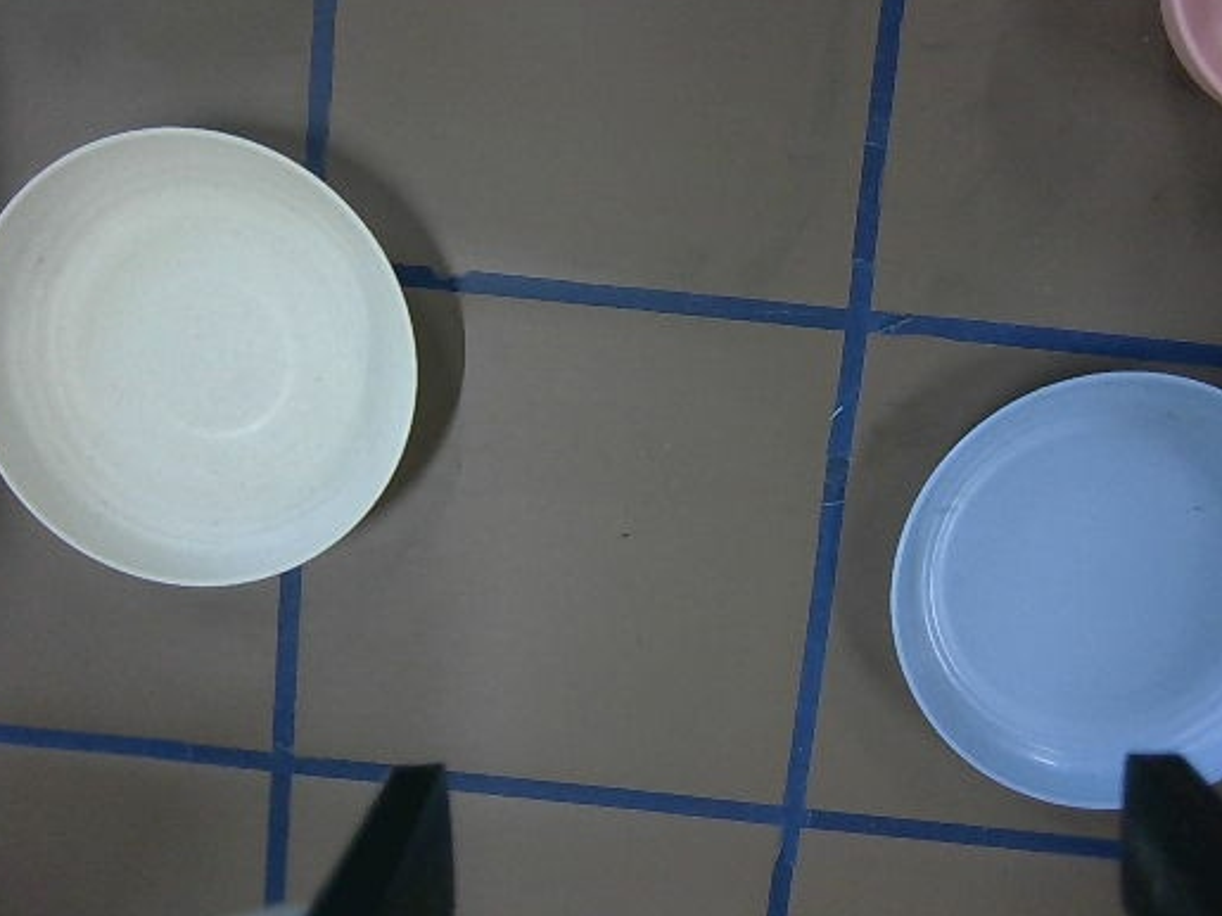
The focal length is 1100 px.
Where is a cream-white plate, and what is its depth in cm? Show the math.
Position in the image: (188, 361)
Endpoints: (189, 131), (189, 584)
Size in the image = 584 − 131 = 453 px
Actual size ≈ 19.9 cm
Distance = focal length × actual size / size in the image = 1100 × 19.9 / 453 = 48.3 cm
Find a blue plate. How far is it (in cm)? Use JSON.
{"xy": [1123, 563], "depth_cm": 50.9}
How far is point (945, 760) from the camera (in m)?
0.527
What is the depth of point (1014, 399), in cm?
50.2
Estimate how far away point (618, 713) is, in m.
0.526
